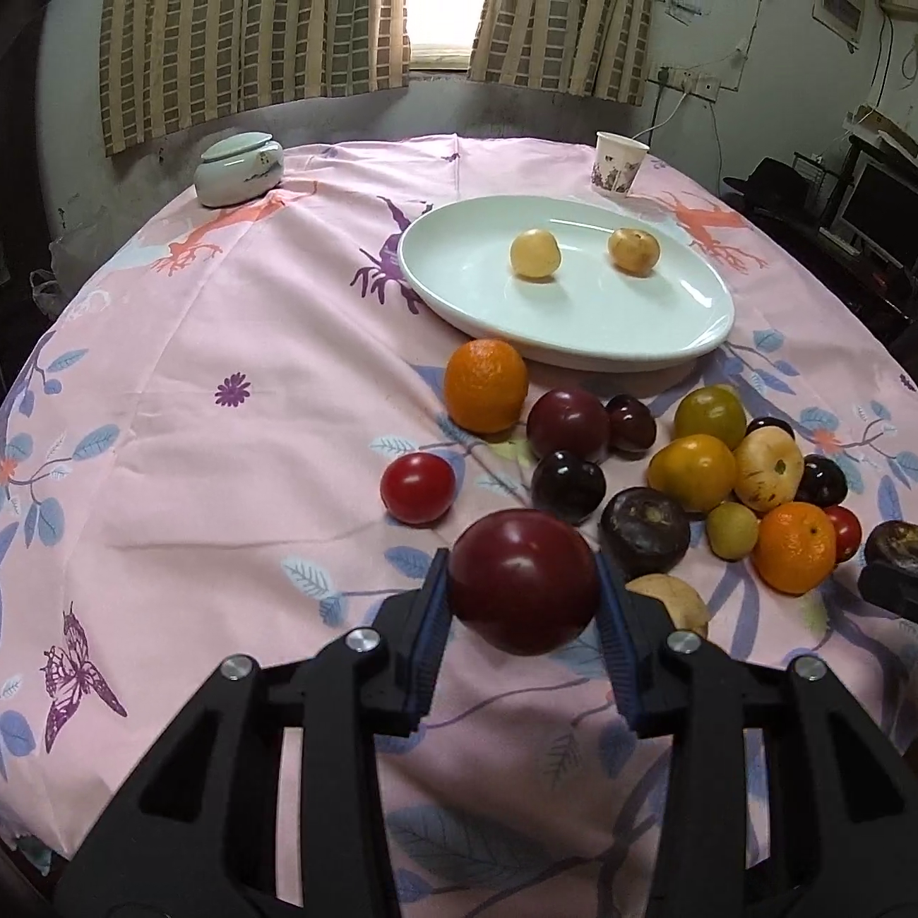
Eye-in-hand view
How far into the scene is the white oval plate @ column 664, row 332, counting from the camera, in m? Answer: I'd say 0.293 m.
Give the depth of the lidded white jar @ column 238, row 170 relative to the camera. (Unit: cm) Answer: It's 38.6 cm away.
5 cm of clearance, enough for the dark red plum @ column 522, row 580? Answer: Yep
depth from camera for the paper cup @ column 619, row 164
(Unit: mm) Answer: About 465 mm from the camera.
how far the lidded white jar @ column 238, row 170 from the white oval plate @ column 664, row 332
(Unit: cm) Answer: I'd say 55.3 cm.
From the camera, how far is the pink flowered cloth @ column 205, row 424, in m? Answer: About 0.199 m from the camera.
